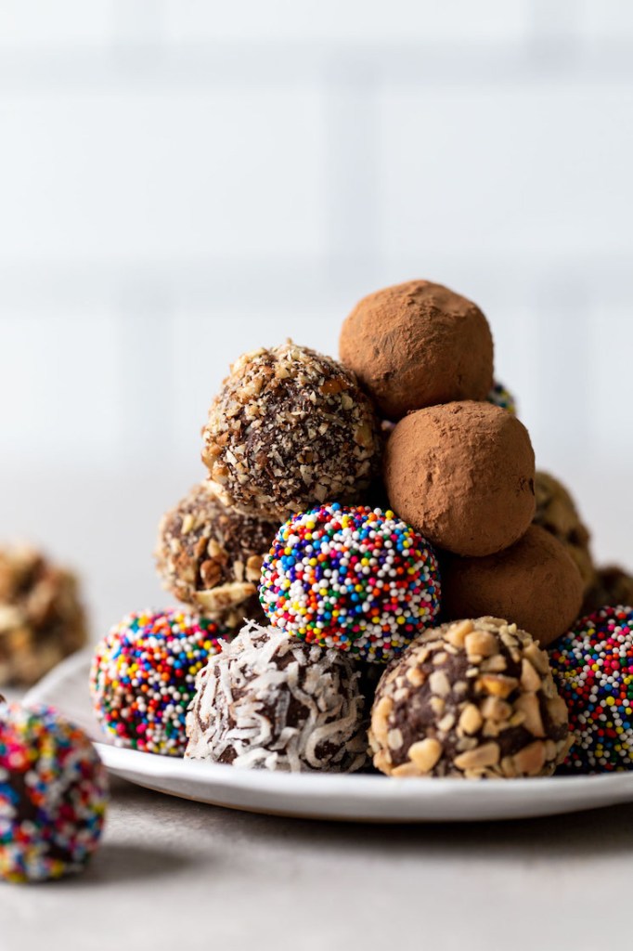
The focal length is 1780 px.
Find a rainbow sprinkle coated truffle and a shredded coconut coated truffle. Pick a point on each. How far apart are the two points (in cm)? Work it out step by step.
Rainbow sprinkle coated truffle: at (351, 581), depth ~ 28.6 cm
Shredded coconut coated truffle: at (278, 707), depth ~ 28.7 cm
Gap across the image ~ 2.3 cm
Depth gap = 28.7 - 28.6 = 0.1 cm
Distance = sqrt(gap across the image**2 + depth gap**2) = sqrt(2.3**2 + 0.1**2) = 2.3 cm
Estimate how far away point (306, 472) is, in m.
0.294
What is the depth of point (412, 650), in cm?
28.5
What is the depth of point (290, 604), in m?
0.290
